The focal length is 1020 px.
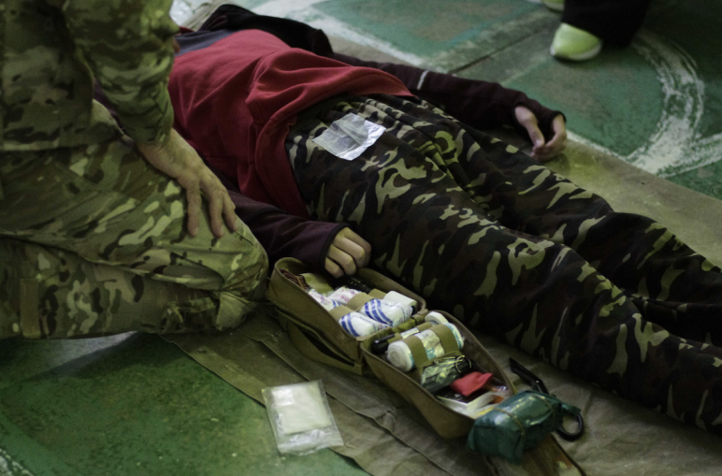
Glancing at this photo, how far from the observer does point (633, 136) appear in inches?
107

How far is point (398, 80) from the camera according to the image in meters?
2.29

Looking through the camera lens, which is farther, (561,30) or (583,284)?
(561,30)

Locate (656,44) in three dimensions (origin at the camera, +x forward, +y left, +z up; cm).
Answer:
(314, -92, 60)

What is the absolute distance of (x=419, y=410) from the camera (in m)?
1.79

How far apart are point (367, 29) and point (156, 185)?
147 centimetres

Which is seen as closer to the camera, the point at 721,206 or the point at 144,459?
the point at 144,459

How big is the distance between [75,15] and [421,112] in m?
0.88

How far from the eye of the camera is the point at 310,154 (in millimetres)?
2047

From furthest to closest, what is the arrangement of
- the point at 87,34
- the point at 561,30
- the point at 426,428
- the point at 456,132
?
1. the point at 561,30
2. the point at 456,132
3. the point at 426,428
4. the point at 87,34

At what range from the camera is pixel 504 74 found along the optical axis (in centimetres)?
295

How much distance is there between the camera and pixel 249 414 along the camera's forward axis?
6.05 feet

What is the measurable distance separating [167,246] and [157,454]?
1.23 ft

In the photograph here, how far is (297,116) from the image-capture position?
210cm

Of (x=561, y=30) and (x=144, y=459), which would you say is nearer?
(x=144, y=459)

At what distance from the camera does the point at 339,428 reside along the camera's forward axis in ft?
5.93

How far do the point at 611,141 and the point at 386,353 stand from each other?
116cm

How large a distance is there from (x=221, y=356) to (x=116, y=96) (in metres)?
0.59

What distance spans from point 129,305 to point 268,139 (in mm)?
442

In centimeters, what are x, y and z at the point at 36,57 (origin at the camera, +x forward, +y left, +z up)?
(159, 50, 28)

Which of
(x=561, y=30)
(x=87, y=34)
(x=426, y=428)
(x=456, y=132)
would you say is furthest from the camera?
(x=561, y=30)

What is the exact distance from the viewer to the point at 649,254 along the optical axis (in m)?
1.96

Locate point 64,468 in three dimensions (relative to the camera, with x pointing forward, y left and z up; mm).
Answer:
(1734, 496, -387)
